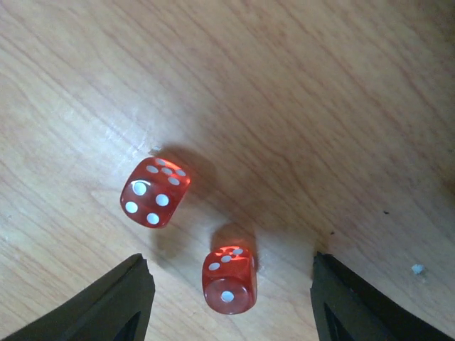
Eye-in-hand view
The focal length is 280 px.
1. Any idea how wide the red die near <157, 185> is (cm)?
1.5
